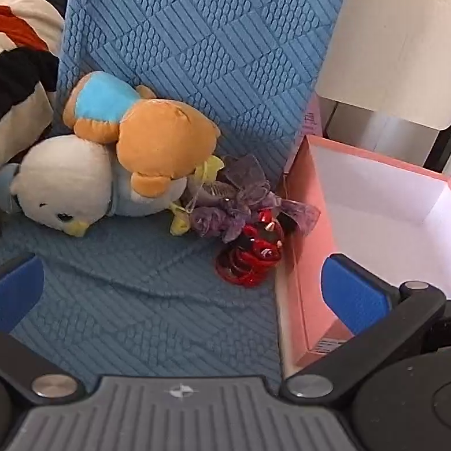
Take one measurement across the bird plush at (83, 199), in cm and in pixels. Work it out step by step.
Physical size ≈ 12.1 cm
Edge pixels: (71, 235), (103, 145)
Size in the image = √((103 - 71)² + (235 - 145)²) = 96 px
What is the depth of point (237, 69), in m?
0.582
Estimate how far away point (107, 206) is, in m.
0.537
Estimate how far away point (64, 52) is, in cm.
57.7
